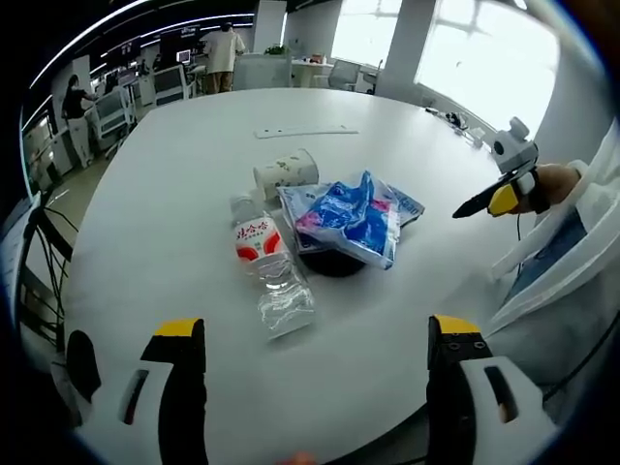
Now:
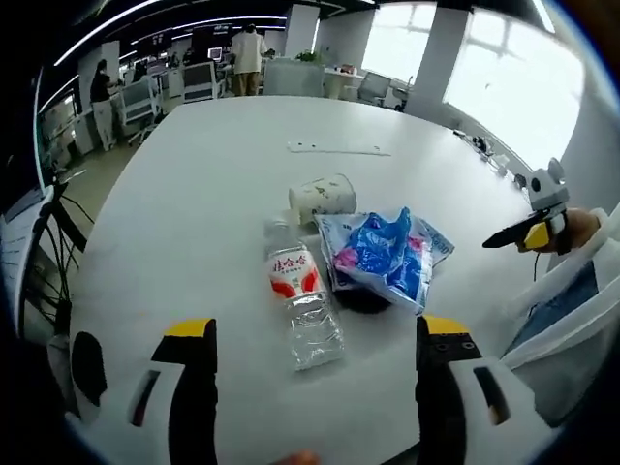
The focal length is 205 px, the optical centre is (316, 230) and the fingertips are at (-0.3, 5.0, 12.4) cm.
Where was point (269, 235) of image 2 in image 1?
[235, 211]
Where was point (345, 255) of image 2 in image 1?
[307, 218]
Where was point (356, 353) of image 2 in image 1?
[330, 317]
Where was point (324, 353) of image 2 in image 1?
[295, 317]
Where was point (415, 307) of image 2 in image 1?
[381, 261]
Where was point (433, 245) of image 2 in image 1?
[401, 207]
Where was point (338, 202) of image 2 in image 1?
[300, 174]
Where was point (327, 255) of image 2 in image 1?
[290, 220]
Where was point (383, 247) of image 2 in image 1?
[345, 209]
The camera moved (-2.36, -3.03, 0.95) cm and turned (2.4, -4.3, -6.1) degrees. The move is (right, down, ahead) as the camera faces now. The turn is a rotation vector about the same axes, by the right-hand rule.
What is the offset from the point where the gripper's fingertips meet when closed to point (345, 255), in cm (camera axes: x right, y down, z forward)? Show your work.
Same point in image 1: (307, 218)
Lens distortion: small
Corrected for the turn = (307, 218) rotated by (-2.4, 4.3, 6.1) degrees = (323, 227)
Parallax in y = 227 - 255 = -28 px
Pixels from centre = 227 - 230 = -3 px
Depth = (focal length × move down - pixels from centre × move ahead) / parallax = (205 × (-3.03) - (-3) × 0.95) / (-28) = (-621.15 - (-2.85)) / (-28) = -618.3 / (-28) = 22.1 cm
Right of the camera = (x - centre x) × depth / focal length = (345 - 316) × 22.1 / 205 = 3.1 cm
Down from the camera = (y - centre y) × depth / focal length = (255 - 230) × 22.1 / 205 = 2.7 cm
From the fingertips = (right, down, depth) - fingertips = (3.1, 2.7, 22.1) - (-0.3, 5.0, 12.4) = (3.4, -2.3, 9.7) cm
Between the fingers? no
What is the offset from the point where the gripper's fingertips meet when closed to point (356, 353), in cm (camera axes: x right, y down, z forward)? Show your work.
Same point in image 1: (330, 317)
Lens distortion: too large to triangulate
Depth ≈ 19.4 cm
Right of the camera ≈ 4.5 cm
Down from the camera ≈ 13.5 cm
From the fingertips = (right, down, depth) - fingertips = (4.5, 13.5, 19.4) - (-0.3, 5.0, 12.4) = (4.8, 8.5, 7.0) cm
Between the fingers? no
